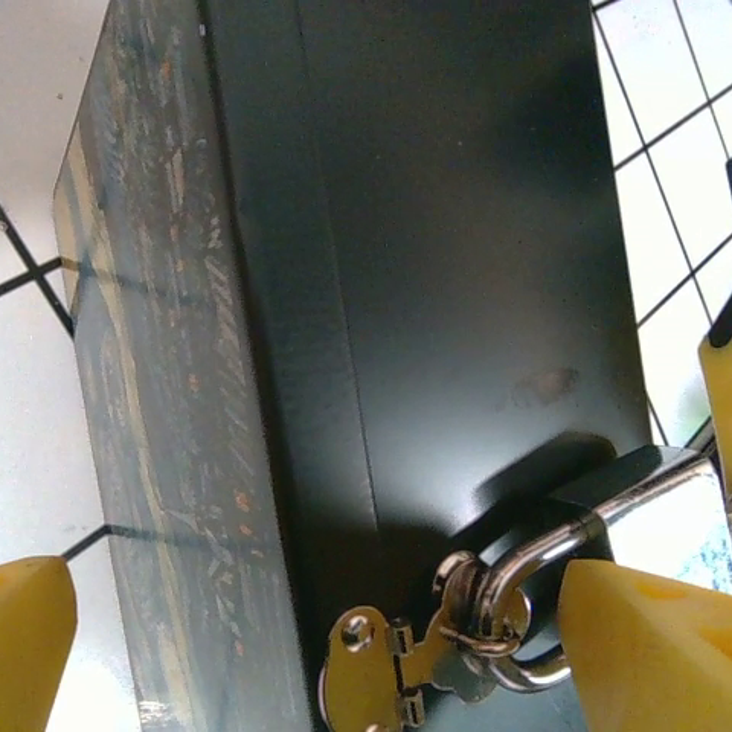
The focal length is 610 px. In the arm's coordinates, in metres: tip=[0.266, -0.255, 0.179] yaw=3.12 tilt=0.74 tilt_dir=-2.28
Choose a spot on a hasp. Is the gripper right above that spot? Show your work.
Hasp: pixel (382, 671)
Going straight down, the gripper lands at: (317, 589)
Error right in the picture ≈ 0.002 m
Error up in the picture ≈ -0.009 m
Picture right, in the arm's axes = (cos(yaw), sin(yaw)) = (cos(3.12), sin(3.12)) = (-1.000, 0.022)
Picture up, in the arm's axes = (-sin(yaw), cos(yaw)) = (-0.022, -1.000)
Move = error right × picture right + error up × picture up = 0.002 × (-1.000, 0.022) + (-0.009) × (-0.022, -1.000) = (-0.002, 0.009) m
Goal = tip + move = (0.266, -0.255) + (-0.002, 0.009) = (0.264, -0.246) m
Length of the move = √((-0.002)² + 0.009²) = 0.009 m
Lined up (within 0.02 m)? 0.009 < 0.02, so yes
